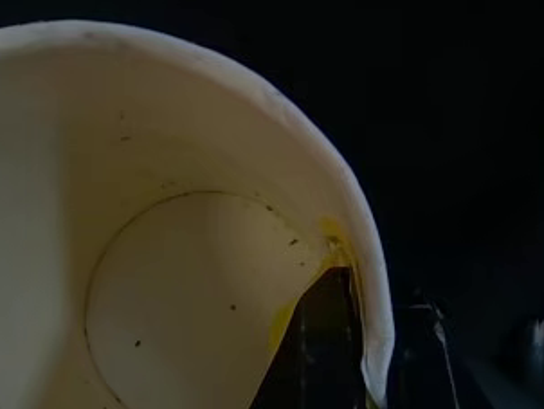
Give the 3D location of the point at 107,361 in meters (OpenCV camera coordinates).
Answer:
(-0.034, 0.032, 0.152)

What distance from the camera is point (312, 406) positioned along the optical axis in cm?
7.4

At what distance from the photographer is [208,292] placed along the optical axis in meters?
0.146

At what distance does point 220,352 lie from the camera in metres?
0.147

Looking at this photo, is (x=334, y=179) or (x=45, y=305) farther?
(x=45, y=305)

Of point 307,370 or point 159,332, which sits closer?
point 307,370

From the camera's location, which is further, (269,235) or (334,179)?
(269,235)

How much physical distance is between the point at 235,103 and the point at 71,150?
0.151 feet

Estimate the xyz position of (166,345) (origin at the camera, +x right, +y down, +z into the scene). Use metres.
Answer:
(-0.021, 0.029, 0.150)

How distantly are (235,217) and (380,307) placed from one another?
6.4 centimetres

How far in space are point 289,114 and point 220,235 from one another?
0.221 ft

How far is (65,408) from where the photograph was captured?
0.143 metres

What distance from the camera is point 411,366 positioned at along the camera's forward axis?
0.250 feet

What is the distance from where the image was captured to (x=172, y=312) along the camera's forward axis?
14.9 centimetres

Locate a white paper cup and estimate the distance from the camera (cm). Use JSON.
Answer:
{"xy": [4, 355], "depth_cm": 13.7}

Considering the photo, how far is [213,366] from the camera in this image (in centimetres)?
14.7

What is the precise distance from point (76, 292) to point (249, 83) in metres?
0.086

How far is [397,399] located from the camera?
0.244ft
